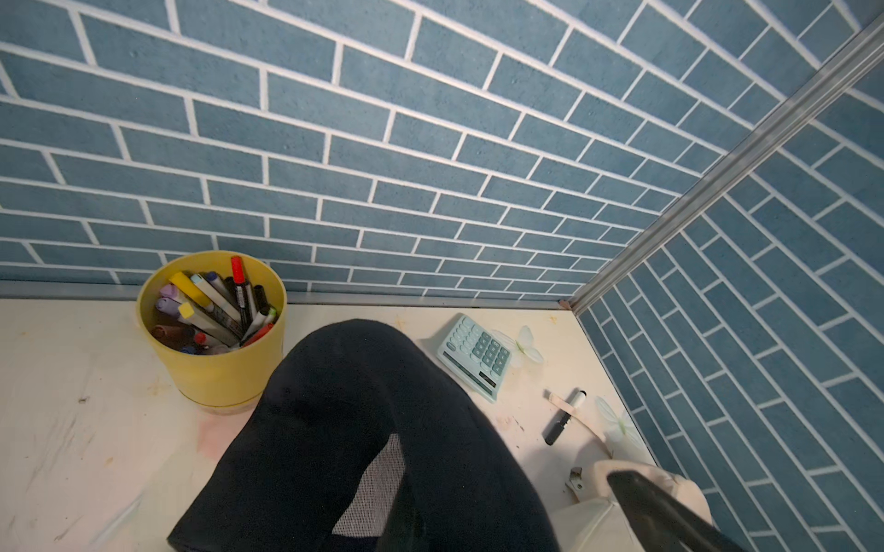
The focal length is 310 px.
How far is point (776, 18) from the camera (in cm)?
36.3
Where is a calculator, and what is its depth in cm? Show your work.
Position in the image: (474, 355)
Endpoints: (447, 335), (503, 377)
Span in pixels = sqrt((503 - 447)**2 + (377 - 335)**2) = 70 px
Real span ~ 11.9 cm
Depth = focal length * real span / span in pixels = 310 * 11.9 / 70 = 52.7 cm
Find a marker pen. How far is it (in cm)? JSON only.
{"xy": [204, 286], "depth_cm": 31.8}
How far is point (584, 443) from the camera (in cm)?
55.9
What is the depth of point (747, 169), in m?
0.52
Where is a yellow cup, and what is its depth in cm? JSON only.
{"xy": [222, 382], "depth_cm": 30.2}
